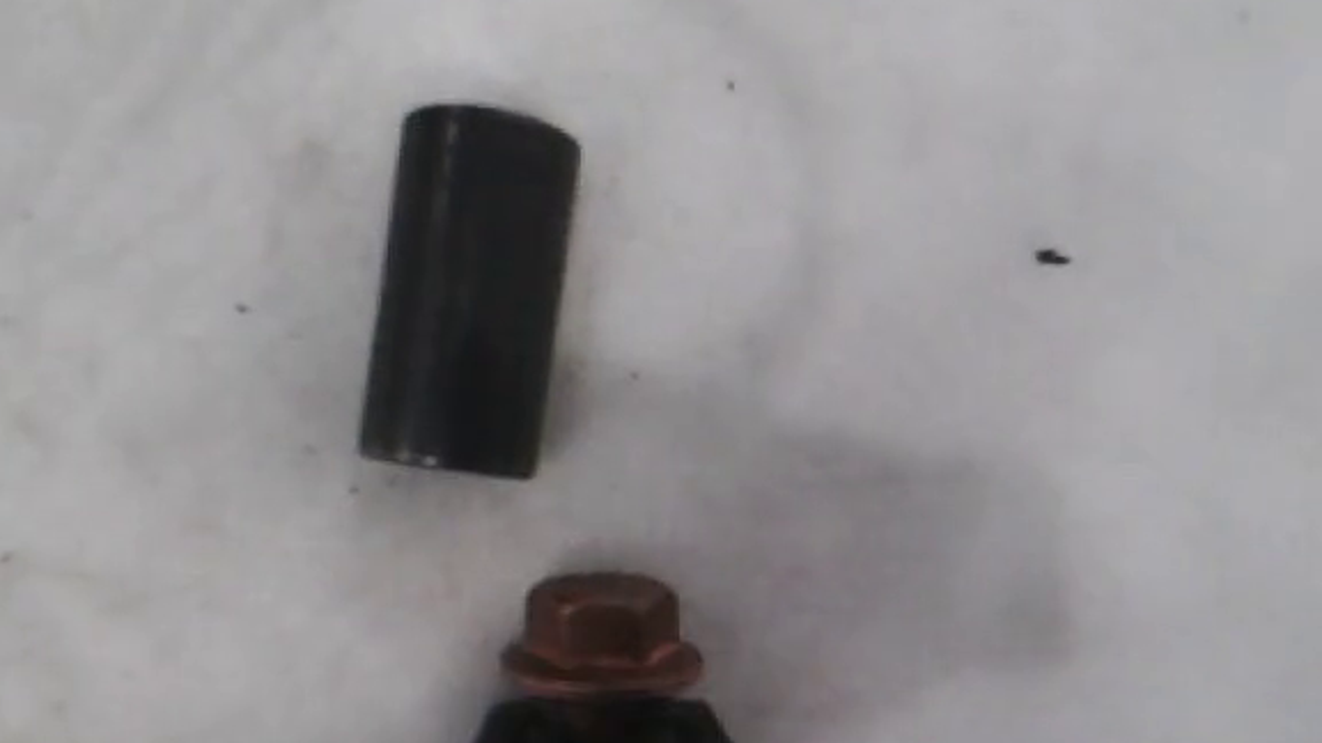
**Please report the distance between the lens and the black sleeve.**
4in

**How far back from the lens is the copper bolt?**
4in

